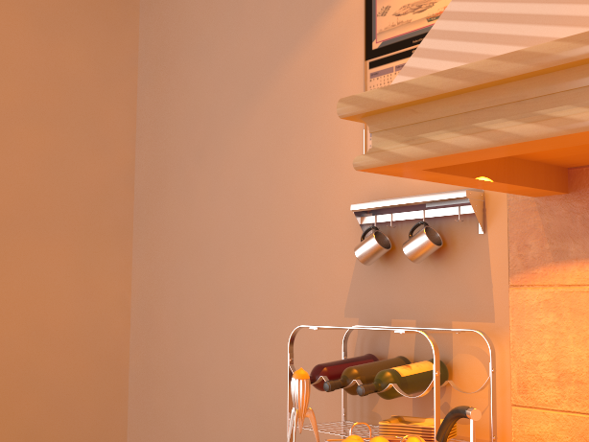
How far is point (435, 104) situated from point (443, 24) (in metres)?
0.20

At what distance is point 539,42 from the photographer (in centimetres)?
130

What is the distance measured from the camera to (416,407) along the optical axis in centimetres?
226

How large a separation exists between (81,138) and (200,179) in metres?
0.59

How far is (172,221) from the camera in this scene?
327 centimetres

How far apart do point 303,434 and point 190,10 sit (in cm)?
168

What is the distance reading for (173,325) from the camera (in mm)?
3207

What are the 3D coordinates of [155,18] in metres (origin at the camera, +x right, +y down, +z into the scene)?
(-0.57, -0.84, 3.48)

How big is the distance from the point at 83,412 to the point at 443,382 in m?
1.69

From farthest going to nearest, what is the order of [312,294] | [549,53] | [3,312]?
[3,312], [312,294], [549,53]

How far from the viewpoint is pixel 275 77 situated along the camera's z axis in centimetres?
283

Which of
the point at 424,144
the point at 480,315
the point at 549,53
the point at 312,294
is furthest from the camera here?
the point at 312,294

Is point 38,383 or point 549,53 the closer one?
point 549,53

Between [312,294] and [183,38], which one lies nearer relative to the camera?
[312,294]

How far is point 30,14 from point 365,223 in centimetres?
171

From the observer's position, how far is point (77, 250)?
131 inches

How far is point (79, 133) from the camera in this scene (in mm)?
3369

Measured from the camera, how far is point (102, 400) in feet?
11.0

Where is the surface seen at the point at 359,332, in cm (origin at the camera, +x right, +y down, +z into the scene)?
(18, 32, 245)

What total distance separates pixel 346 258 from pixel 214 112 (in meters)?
0.90

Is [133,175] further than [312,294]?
Yes

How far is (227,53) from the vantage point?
306 cm

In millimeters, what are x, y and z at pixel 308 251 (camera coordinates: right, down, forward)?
(42, 95, 2641)
